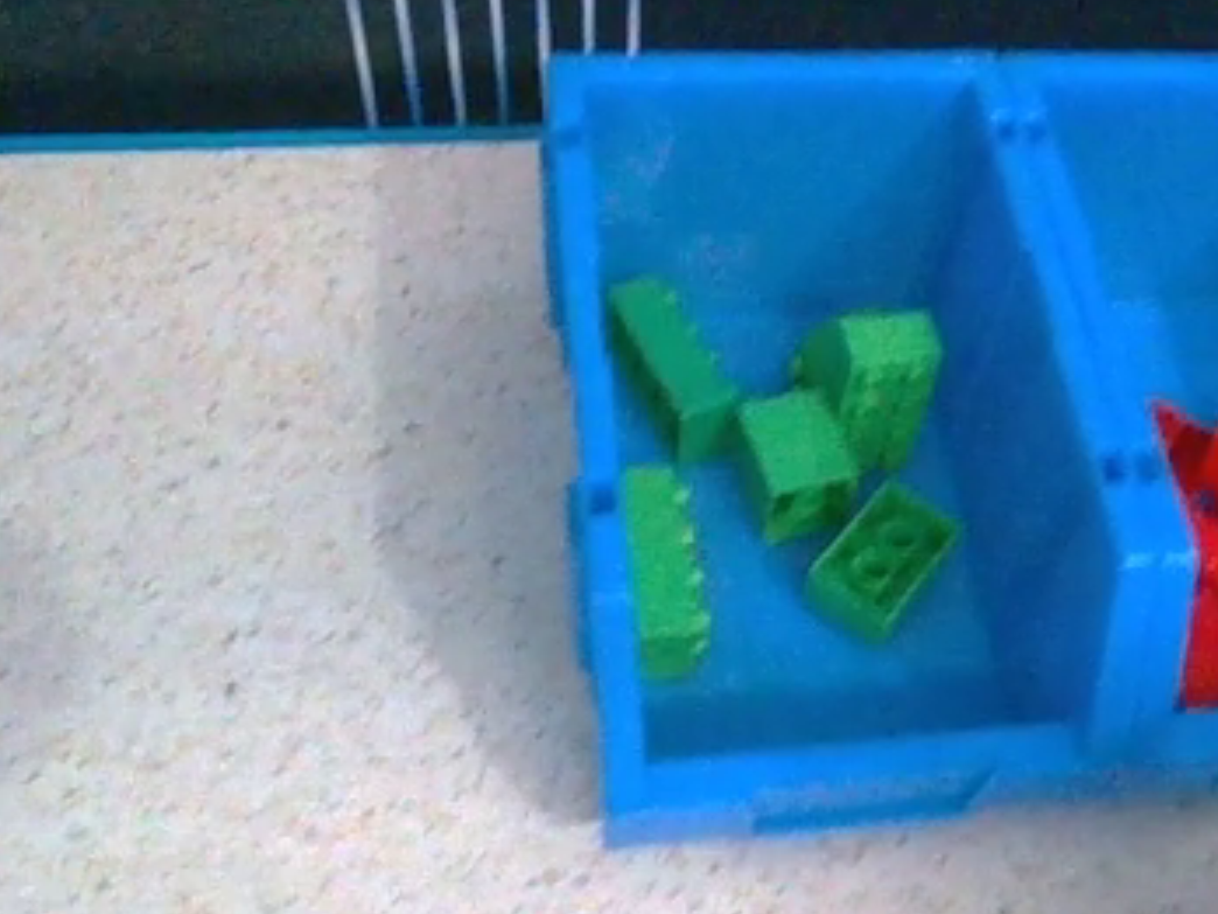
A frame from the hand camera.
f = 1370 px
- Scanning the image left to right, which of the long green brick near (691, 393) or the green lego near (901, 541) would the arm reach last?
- The green lego.
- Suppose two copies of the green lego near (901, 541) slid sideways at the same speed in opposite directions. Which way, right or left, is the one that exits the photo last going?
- Left.
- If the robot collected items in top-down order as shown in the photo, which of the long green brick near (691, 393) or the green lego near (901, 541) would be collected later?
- The green lego.
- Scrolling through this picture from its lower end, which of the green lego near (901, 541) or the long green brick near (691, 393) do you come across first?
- The green lego.
